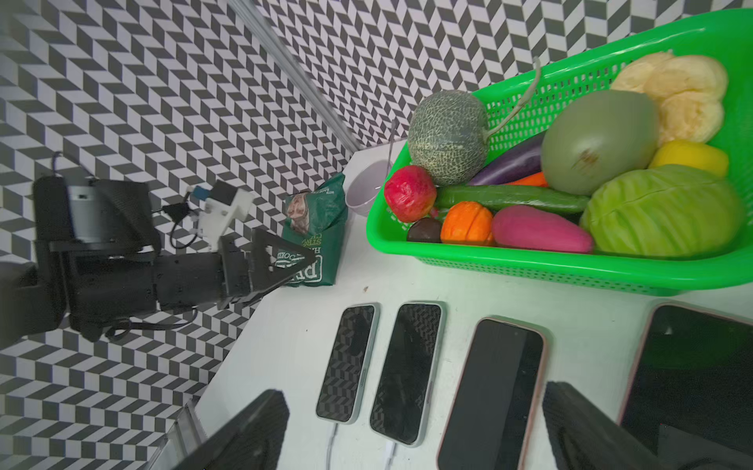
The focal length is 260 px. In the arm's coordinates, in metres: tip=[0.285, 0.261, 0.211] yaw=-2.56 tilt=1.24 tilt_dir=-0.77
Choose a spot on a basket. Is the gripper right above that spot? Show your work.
Basket: at (660, 278)
Going straight down, the gripper lands at: (517, 449)
Offset right in the image ≈ 0.119 m
Offset up in the image ≈ 0.064 m
Image right, in the arm's axes = (cos(yaw), sin(yaw)) = (cos(-2.56), sin(-2.56)) = (-0.836, -0.549)
Image up, in the arm's axes = (-sin(yaw), cos(yaw)) = (0.549, -0.836)
Move = offset right · image right + offset up · image up = 0.119 · (-0.836, -0.549) + 0.064 · (0.549, -0.836) = (-0.064, -0.119) m
Target = tip + move = (0.285, 0.261) + (-0.064, -0.119) = (0.221, 0.142) m
Length of the move = √((-0.064)² + (-0.119)²) = 0.135 m
Lined up (within 0.02 m)? 0.135 ≥ 0.02, so no
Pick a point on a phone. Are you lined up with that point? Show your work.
Phone: at (404, 389)
Going straight down, the gripper lands at: (517, 449)
Offset right in the image ≈ -0.106 m
Offset up in the image ≈ 0.055 m
Image right, in the arm's axes = (cos(yaw), sin(yaw)) = (cos(-2.56), sin(-2.56)) = (-0.836, -0.549)
Image up, in the arm's axes = (-sin(yaw), cos(yaw)) = (0.549, -0.836)
Move = offset right · image right + offset up · image up = -0.106 · (-0.836, -0.549) + 0.055 · (0.549, -0.836) = (0.119, 0.012) m
Target = tip + move = (0.285, 0.261) + (0.119, 0.012) = (0.404, 0.273) m
Length of the move = √(0.119² + 0.012²) = 0.120 m
Lined up (within 0.02 m)? 0.120 ≥ 0.02, so no
